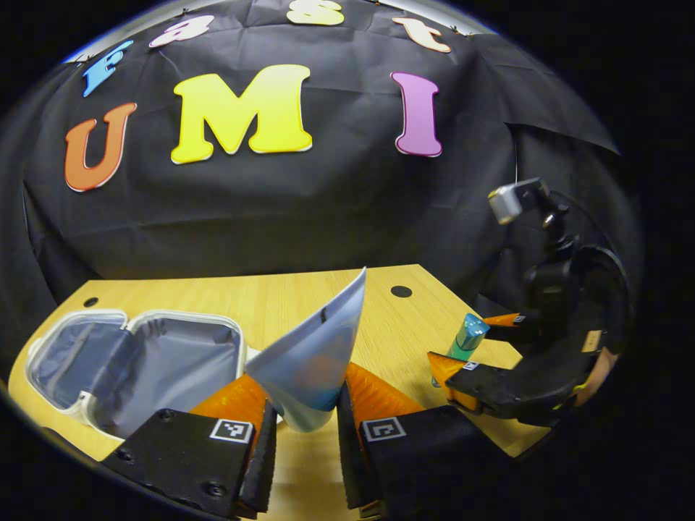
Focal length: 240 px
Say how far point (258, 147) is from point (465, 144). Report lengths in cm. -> 60.4 cm.
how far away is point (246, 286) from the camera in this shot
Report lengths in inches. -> 20.3 in.
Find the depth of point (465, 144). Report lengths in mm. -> 575 mm.
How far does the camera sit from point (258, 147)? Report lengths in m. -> 0.438 m.
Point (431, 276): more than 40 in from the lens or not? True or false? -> False.
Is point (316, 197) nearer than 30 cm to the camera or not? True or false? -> False.
